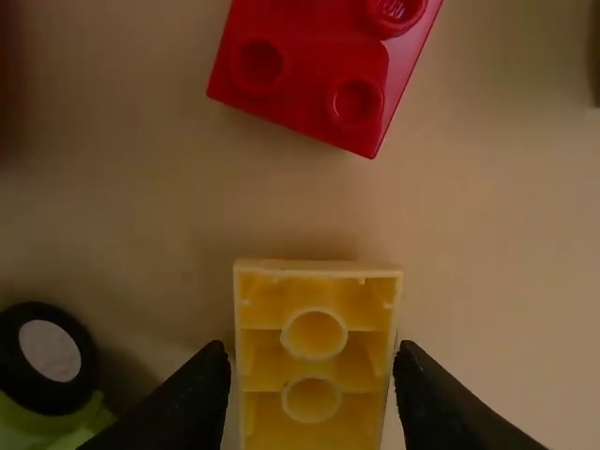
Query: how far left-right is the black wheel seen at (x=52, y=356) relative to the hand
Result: 0.058 m left
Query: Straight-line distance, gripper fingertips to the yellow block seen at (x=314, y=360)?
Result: 0.013 m
